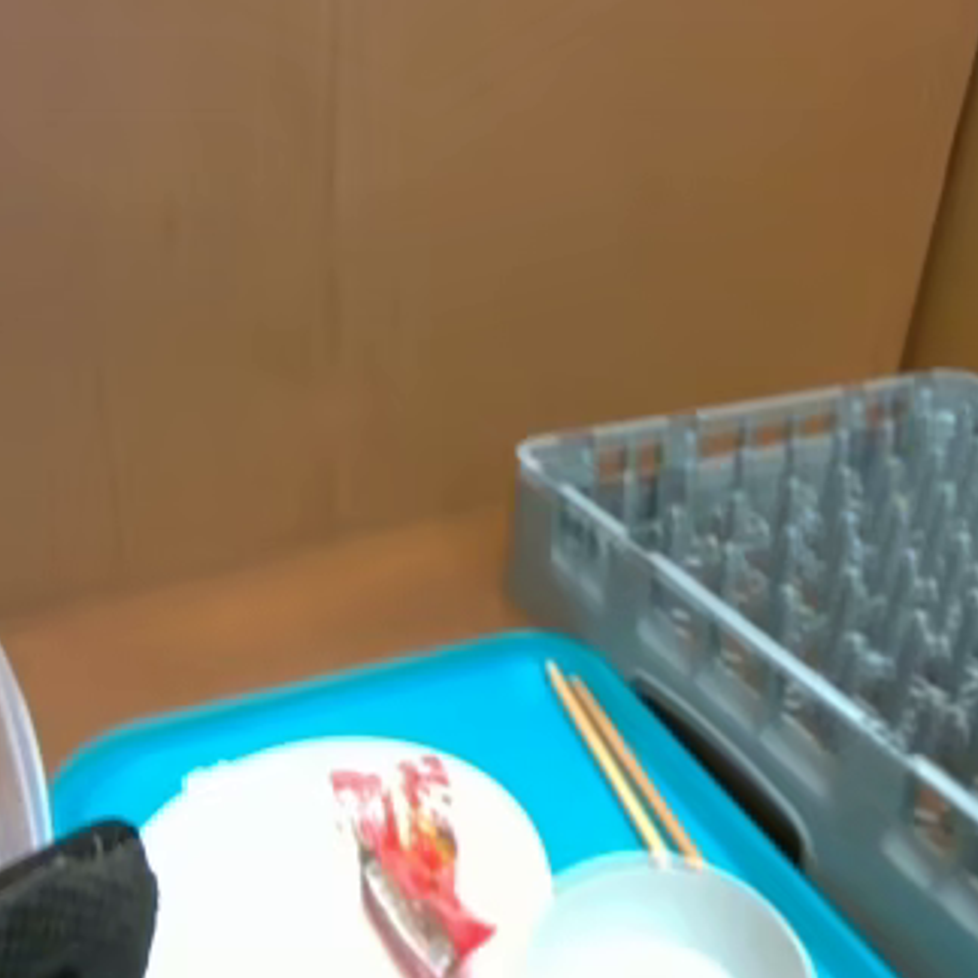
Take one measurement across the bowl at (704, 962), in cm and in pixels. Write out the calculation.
Actual size ~ 11.6 cm
Edges: (525, 962), (809, 962)
Apparent size = 809 - 525 = 284 px
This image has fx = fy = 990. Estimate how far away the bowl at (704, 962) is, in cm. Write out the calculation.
Distance = focal length * actual size / apparent size = 990 * 11.6 / 284 = 40.4 cm
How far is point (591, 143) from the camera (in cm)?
71.4
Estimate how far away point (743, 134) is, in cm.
80.1
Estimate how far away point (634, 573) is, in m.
0.570
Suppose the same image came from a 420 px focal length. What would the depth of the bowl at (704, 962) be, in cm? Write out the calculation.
Distance = focal length * actual size / apparent size = 420 * 11.6 / 284 = 17.2 cm
